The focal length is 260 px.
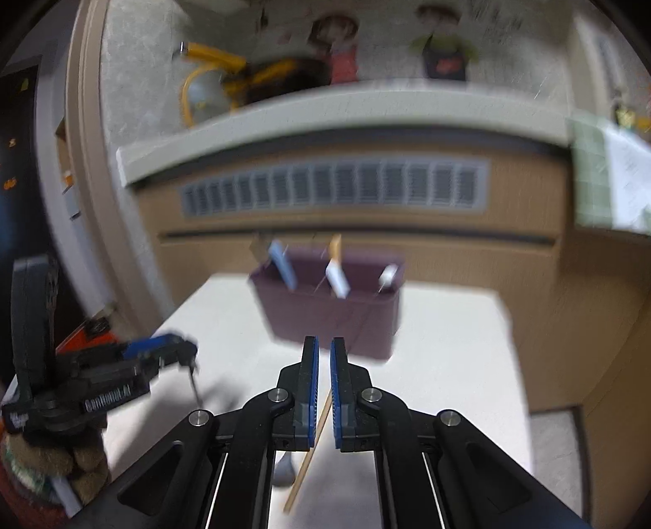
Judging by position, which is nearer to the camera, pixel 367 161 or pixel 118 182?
pixel 367 161

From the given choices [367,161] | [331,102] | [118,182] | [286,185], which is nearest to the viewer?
[331,102]

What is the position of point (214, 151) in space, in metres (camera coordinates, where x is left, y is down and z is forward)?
(0.200, -0.207, 0.402)

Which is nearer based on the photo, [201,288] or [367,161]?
[367,161]

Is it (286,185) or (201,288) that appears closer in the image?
(286,185)

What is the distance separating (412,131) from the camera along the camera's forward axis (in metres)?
0.321

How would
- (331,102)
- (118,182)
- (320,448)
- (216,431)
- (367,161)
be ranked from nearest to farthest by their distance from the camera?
(216,431), (320,448), (331,102), (367,161), (118,182)

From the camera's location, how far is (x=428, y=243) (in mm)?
394

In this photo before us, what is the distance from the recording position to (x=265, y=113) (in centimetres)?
34.4

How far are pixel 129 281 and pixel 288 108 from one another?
585 millimetres

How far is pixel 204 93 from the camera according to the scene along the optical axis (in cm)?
67.5

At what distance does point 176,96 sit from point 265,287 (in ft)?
2.557

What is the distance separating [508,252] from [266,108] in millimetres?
452

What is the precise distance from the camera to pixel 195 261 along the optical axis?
57.9cm

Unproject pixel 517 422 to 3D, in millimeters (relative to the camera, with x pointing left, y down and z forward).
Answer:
(-214, 170, 181)

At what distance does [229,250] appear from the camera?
1.730ft

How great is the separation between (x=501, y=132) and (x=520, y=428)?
15.08 inches

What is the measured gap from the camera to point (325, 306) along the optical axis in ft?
0.923

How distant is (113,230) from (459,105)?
76.1 cm

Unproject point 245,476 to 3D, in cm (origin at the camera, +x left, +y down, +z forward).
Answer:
(1.8, 4.8, 4.1)

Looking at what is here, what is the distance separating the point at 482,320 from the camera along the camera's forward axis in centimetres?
33.5

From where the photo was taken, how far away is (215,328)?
401 mm

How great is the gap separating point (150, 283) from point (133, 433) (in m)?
0.509
